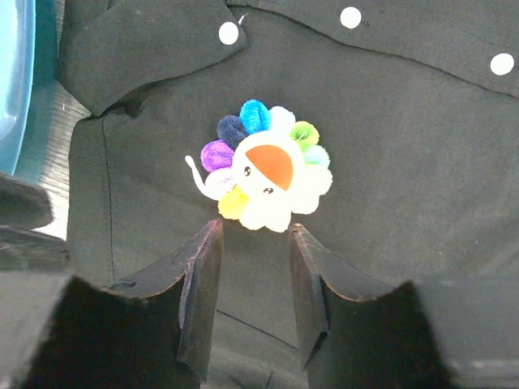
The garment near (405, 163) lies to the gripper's right.
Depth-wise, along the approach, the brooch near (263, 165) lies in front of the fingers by 4.0cm.
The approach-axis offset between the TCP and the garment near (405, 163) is 5.1cm.
